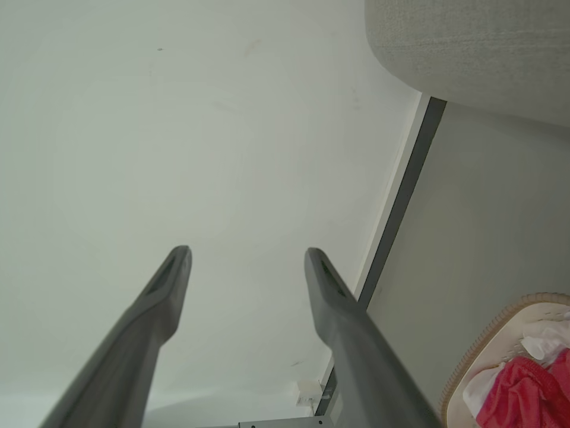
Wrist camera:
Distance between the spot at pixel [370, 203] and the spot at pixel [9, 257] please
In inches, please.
34.7 in.
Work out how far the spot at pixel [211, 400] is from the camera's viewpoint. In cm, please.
97.7 cm.
